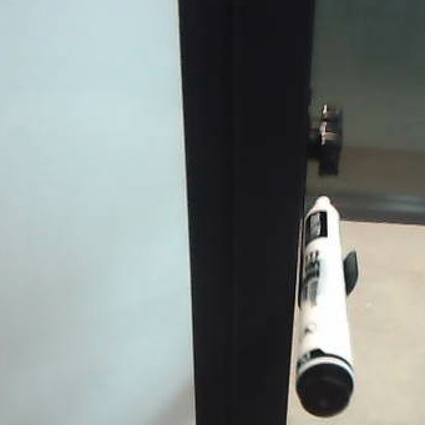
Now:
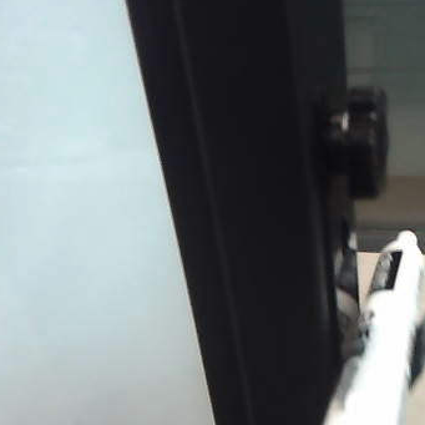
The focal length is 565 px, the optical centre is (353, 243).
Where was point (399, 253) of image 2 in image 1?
[324, 212]
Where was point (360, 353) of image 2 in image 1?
[317, 274]
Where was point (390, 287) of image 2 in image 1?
[324, 234]
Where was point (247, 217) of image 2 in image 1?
[259, 185]
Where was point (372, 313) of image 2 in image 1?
[317, 251]
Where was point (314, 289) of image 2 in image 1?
[295, 232]
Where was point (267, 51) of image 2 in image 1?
[289, 88]
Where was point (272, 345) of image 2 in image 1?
[261, 268]
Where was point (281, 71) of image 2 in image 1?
[295, 100]
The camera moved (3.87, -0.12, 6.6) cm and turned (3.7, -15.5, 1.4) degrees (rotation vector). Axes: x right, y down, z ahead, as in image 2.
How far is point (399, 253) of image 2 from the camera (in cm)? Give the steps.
In image 1: (324, 212)
Lens distortion: small
Corrected for the turn = (324, 212) rotated by (-3.7, 15.5, -1.4) degrees = (479, 247)
Shift in x = 479 - 399 = 80 px
Pixels from centre = 479 - 353 = 126 px
Depth = (focal length · move right - pixels from centre · move ahead) / shift = (565 · 3.87 - 126 · 6.6) / 80 = (2186.55 - 831.6) / 80 = 1354.95 / 80 = 16.9 cm
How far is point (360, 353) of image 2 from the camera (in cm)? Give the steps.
In image 1: (317, 274)
Lens distortion: small
Corrected for the turn = (317, 274) rotated by (-3.7, 15.5, -1.4) degrees = (473, 311)
Shift in x = 473 - 360 = 113 px
Pixels from centre = 473 - 353 = 120 px
Depth = (focal length · move right - pixels from centre · move ahead) / shift = (565 · 3.87 - 120 · 6.6) / 113 = (2186.55 - 792) / 113 = 1394.55 / 113 = 12.3 cm
